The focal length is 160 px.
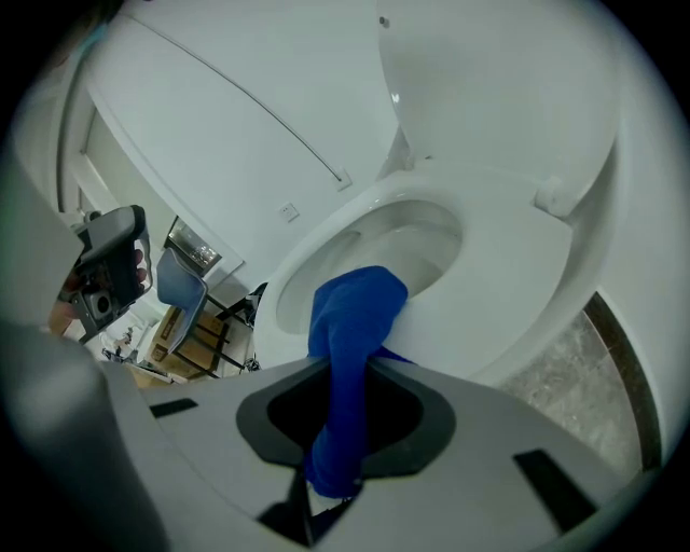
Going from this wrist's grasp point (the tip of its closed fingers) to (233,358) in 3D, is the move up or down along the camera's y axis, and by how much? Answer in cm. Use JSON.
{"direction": "down", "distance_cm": 56.4}

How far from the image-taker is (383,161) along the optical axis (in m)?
0.711

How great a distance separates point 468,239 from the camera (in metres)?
0.135

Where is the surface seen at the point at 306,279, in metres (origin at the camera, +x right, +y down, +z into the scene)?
(-0.089, 0.008, 0.352)

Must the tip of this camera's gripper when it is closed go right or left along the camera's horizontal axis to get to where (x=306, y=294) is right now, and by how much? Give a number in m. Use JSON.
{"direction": "left", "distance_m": 0.082}

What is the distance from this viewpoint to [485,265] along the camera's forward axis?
0.110 metres

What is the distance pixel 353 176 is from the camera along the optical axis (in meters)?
0.762

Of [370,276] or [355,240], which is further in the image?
[355,240]

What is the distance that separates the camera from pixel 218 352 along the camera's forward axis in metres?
0.751

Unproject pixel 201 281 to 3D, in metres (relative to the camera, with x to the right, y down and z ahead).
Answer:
(-0.983, 0.040, 0.878)

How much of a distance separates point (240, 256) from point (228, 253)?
10.0 cm

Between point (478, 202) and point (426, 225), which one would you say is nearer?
point (478, 202)

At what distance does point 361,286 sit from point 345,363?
0.176 feet

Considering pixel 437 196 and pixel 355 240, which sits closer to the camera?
pixel 437 196

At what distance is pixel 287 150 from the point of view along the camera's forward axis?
656 millimetres

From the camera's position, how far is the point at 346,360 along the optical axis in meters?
0.091

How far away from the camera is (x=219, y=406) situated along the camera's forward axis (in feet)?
0.121

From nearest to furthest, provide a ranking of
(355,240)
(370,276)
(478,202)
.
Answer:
(370,276) → (478,202) → (355,240)

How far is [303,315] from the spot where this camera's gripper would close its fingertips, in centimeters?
23.5

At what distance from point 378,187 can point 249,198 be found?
2.727 feet

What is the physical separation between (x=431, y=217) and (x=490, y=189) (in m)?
0.116

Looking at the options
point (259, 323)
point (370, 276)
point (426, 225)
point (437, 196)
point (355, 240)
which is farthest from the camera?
point (355, 240)

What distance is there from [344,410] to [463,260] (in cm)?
14.8

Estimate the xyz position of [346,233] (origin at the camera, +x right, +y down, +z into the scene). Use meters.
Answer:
(-0.002, -0.106, 0.396)

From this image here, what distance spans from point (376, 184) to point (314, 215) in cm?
63.4

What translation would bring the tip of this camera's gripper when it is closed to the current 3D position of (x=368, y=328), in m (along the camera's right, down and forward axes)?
(0.020, -0.020, -0.006)

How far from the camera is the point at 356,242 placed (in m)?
0.405
